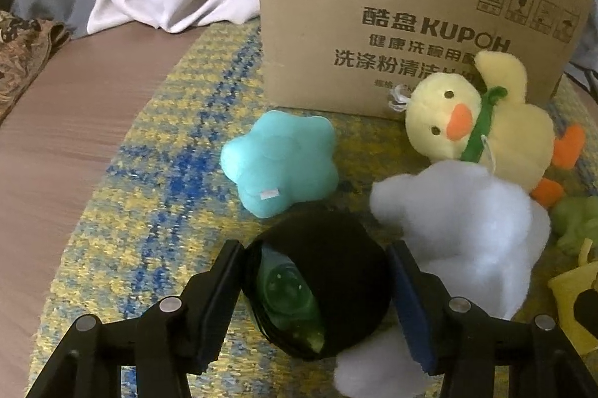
- Scanning the image from left to right, is the light blue plush seen at column 286, row 151 passed before the yellow duck plush seen at column 496, row 130?
- yes
- Suppose a robot drags the white plush toy a little to the left. Relative to the image, is that away from the centre or toward the centre?
- toward the centre
- Would pushing the light blue plush seen at column 286, row 151 to the right, as seen from the camera, move it toward the white plush toy?
- yes
- Advising a photographer using on-camera flash on two matching objects: which risks being overexposed, the white plush toy or the light blue plush seen at column 286, row 151?
- the white plush toy
